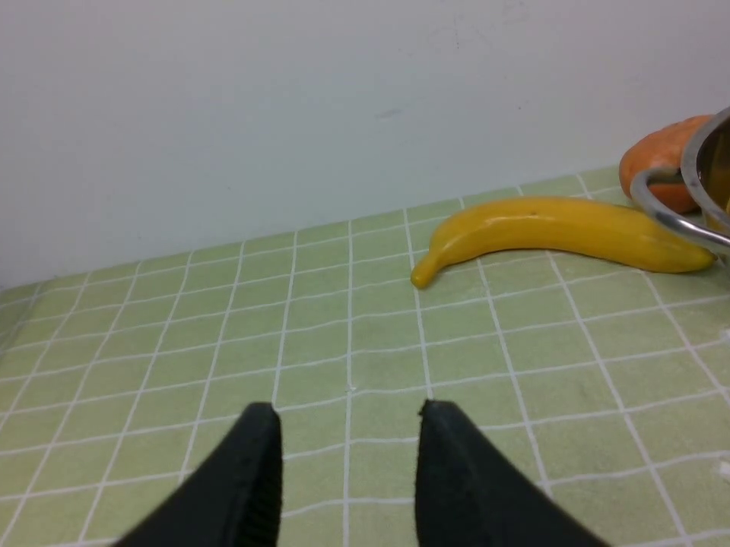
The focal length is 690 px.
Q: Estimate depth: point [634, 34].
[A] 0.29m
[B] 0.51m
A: [B]
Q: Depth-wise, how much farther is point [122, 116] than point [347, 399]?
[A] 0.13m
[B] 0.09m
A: [A]
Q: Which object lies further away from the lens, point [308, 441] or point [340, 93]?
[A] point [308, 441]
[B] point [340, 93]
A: [B]
